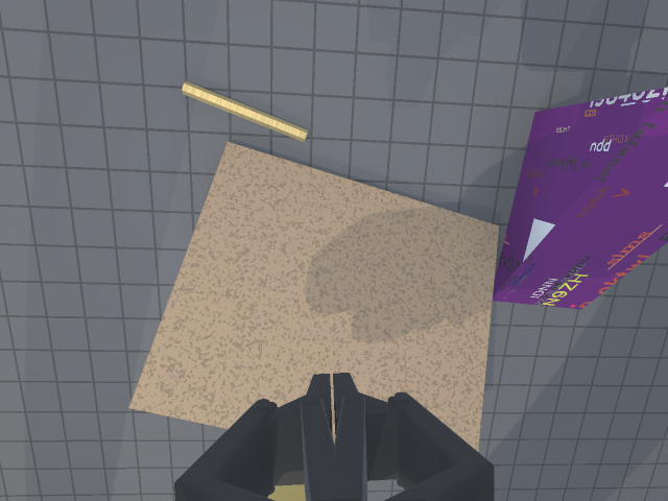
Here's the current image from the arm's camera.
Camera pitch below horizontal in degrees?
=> 75
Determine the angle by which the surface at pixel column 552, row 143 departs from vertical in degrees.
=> 0
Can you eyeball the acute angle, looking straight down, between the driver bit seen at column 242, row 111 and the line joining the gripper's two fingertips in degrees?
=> 23
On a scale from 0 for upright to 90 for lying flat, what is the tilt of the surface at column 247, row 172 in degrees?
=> 59
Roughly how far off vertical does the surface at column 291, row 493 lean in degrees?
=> 90
